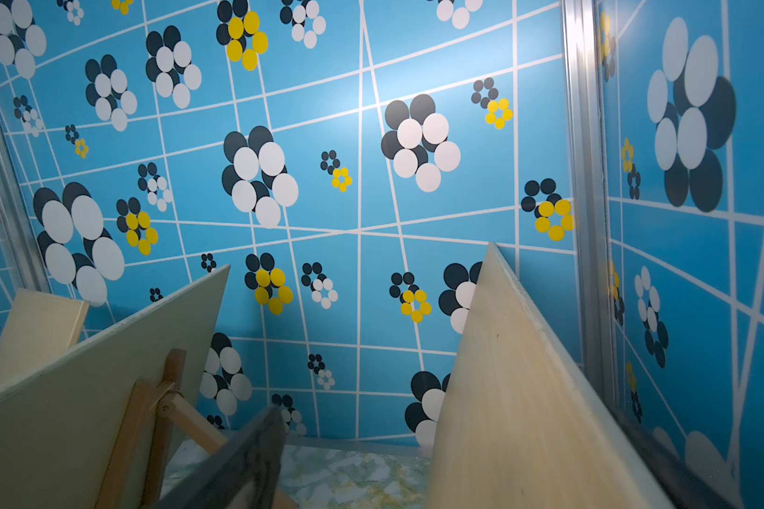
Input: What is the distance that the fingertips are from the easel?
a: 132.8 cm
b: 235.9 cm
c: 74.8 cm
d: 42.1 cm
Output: d
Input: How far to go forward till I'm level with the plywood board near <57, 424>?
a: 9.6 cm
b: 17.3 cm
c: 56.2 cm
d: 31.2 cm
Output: a
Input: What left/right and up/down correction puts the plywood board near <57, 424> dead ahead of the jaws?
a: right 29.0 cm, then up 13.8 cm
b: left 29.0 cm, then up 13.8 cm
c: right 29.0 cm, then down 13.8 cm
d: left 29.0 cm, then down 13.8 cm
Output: d
